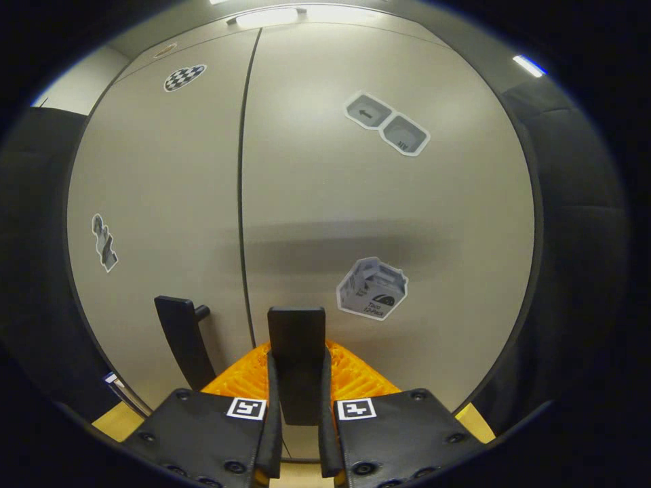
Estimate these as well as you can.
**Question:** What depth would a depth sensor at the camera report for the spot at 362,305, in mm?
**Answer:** Approximately 141 mm.

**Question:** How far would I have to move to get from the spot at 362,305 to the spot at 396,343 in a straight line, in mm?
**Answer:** Approximately 51 mm.

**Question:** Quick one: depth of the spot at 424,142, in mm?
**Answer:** Approximately 130 mm.

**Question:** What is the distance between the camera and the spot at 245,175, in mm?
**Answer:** Approximately 127 mm.

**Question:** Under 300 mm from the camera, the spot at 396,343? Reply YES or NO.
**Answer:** YES.

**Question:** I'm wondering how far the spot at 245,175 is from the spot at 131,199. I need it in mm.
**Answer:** Approximately 111 mm.

